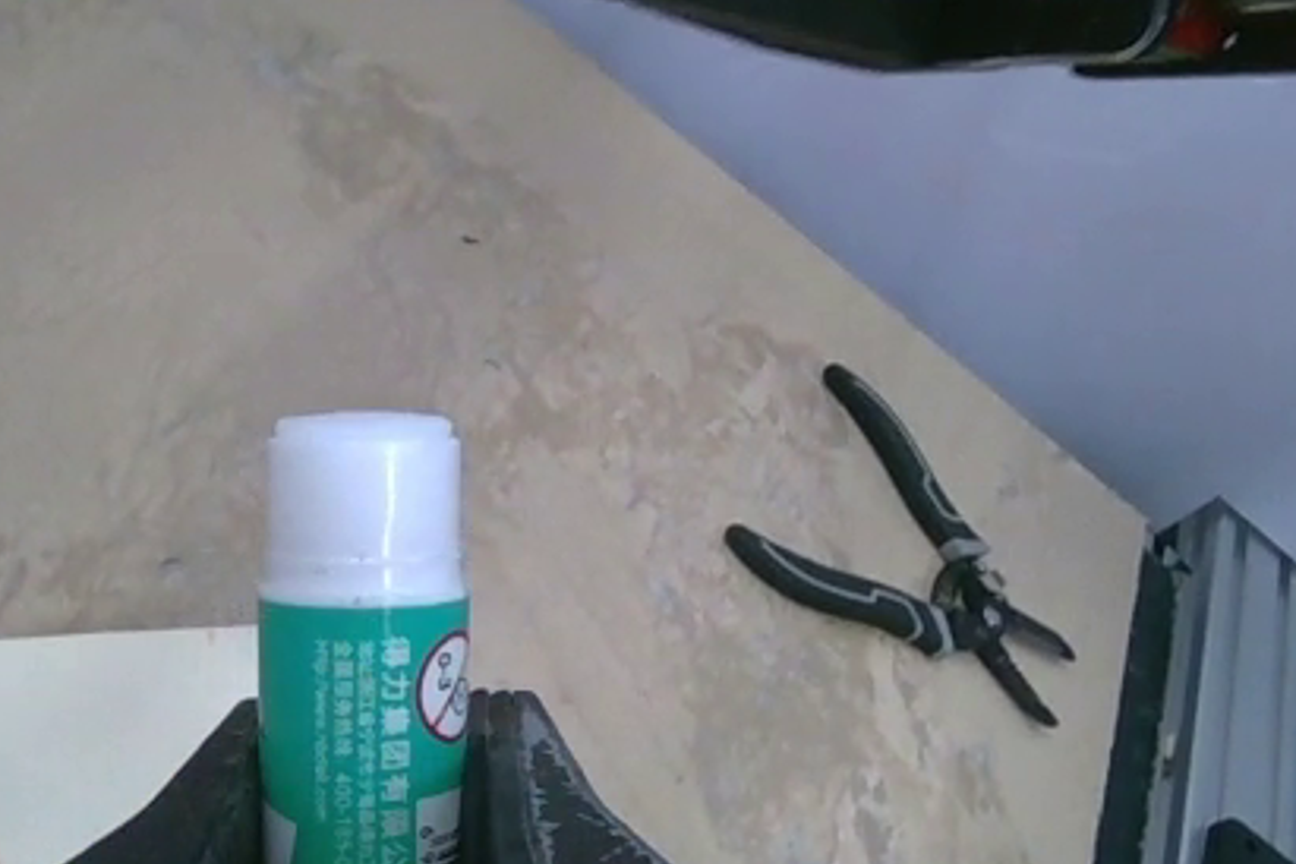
- How far off is the small white cap at pixel 361,465 from whoever took this picture? In centimeters, please. No need to be exact.
- 12 centimeters from the camera.
- teleop here, will the small white cap at pixel 361,465 fit between the pads at 3 centimeters open?
- Yes
